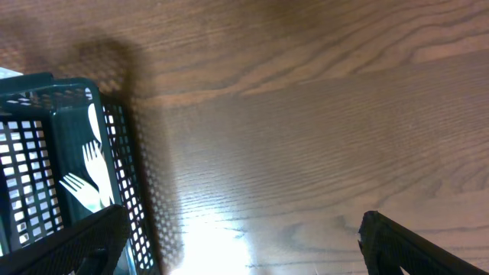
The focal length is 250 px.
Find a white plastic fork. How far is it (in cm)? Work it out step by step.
Pixel: (82, 190)
Edge pixels: (76, 199), (89, 185)
Apparent size = sqrt((89 - 76)^2 + (199 - 185)^2) = 19 px
True size ≈ 2.5 cm
Distance = focal length * true size / apparent size = 250 * 2.5 / 19 = 32.9 cm
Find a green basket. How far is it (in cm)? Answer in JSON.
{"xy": [46, 132], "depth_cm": 31.1}
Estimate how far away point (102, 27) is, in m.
0.32
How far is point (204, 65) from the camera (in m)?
0.32
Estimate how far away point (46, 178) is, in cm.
30.1
